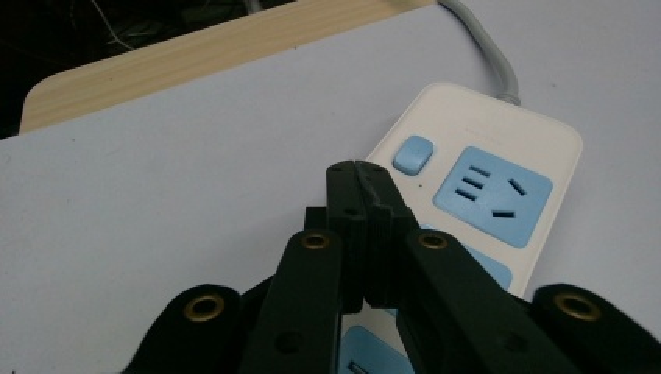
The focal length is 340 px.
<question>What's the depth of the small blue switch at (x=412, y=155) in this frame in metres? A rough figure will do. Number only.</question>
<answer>0.13</answer>
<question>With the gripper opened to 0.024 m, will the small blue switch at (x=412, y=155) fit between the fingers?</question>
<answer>Yes</answer>
